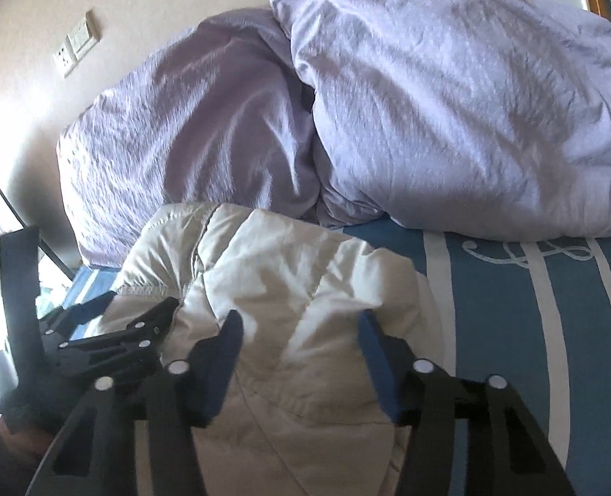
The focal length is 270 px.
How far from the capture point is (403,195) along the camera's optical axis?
0.830ft

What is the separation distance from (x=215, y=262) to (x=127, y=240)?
32.5 centimetres

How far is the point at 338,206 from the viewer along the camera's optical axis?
0.325 meters

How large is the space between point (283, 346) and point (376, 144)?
7.56 inches

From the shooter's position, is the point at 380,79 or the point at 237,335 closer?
the point at 237,335

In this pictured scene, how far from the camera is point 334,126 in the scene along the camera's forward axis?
0.242 meters

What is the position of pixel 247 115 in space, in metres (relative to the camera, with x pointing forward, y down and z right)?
(0.276, -0.154, -0.067)

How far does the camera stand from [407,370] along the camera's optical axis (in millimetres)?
75

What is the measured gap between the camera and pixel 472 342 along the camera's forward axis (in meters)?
0.195

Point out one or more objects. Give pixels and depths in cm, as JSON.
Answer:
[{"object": "jacket", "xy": [285, 281], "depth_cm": 15.1}]

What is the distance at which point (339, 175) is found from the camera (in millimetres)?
285

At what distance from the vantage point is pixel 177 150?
11.10 inches

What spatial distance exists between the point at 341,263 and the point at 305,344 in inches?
1.90

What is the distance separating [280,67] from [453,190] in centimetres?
24.7

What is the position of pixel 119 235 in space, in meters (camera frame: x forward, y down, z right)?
(0.381, -0.023, -0.322)

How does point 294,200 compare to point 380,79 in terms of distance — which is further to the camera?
point 294,200

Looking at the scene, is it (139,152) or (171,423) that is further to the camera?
(139,152)

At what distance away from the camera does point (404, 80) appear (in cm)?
19.3
